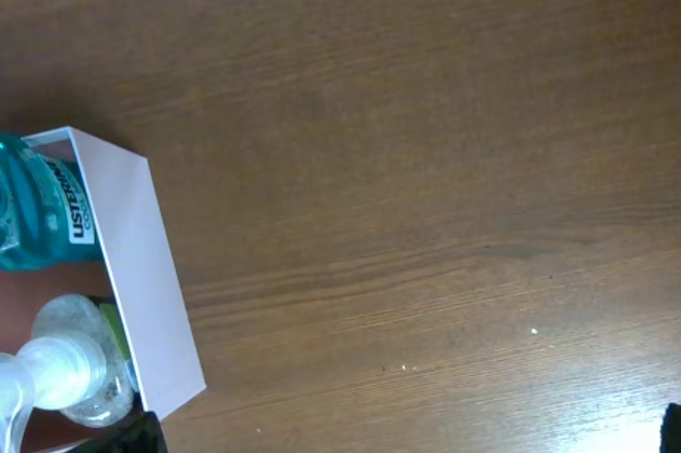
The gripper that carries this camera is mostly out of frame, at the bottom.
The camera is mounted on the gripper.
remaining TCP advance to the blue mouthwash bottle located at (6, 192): 165 mm
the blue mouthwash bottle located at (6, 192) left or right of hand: left
